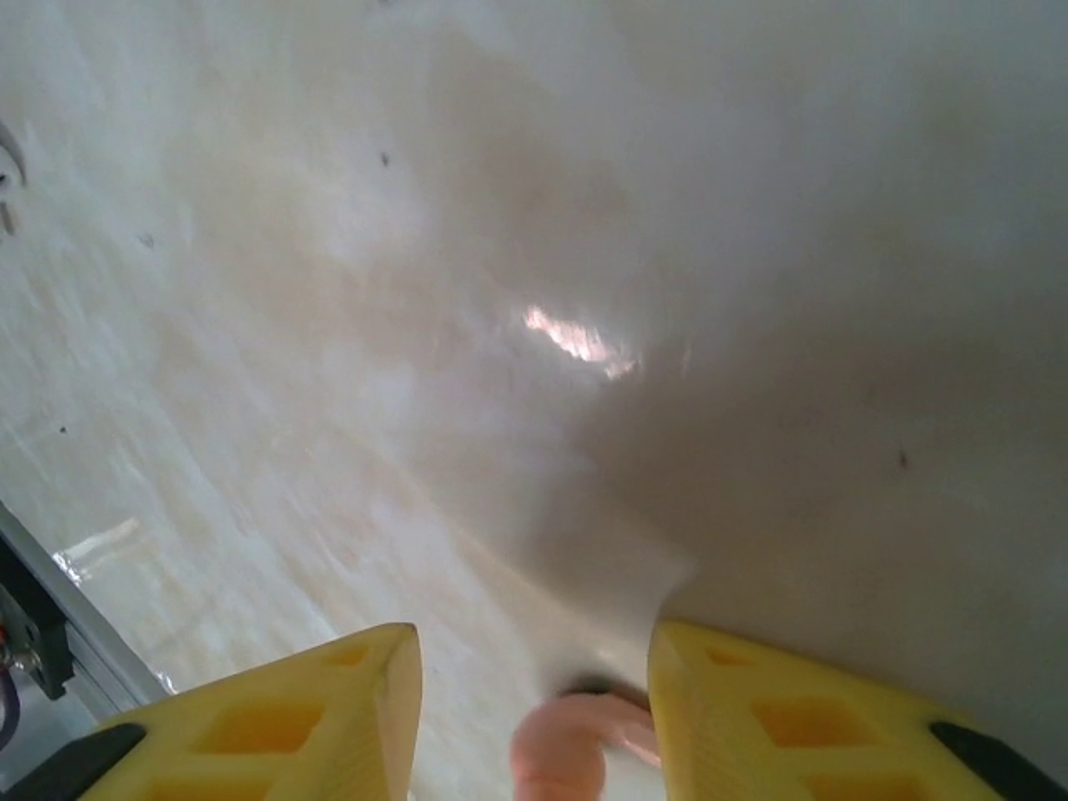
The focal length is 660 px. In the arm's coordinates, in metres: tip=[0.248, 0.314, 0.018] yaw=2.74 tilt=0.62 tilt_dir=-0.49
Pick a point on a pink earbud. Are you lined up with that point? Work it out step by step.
Pink earbud: at (576, 753)
Going straight down, the gripper lands at: (571, 621)
Gap right in the image: about 0.005 m
Gap up in the image: about -0.019 m
Image right, in the arm's axes = (cos(yaw), sin(yaw)) = (cos(2.74), sin(2.74)) = (-0.920, 0.391)
Image up, in the arm's axes = (-sin(yaw), cos(yaw)) = (-0.391, -0.920)
Move = gap right * image right + gap up * image up = 0.005 * (-0.920, 0.391) + (-0.019) * (-0.391, -0.920) = (0.003, 0.019) m
Goal = tip + move = (0.248, 0.314) + (0.003, 0.019) = (0.251, 0.333) m
Length of the move = sqrt(0.003^2 + 0.019^2) = 0.019 m
Lined up (within 0.02 m)? 0.019 < 0.02, so yes
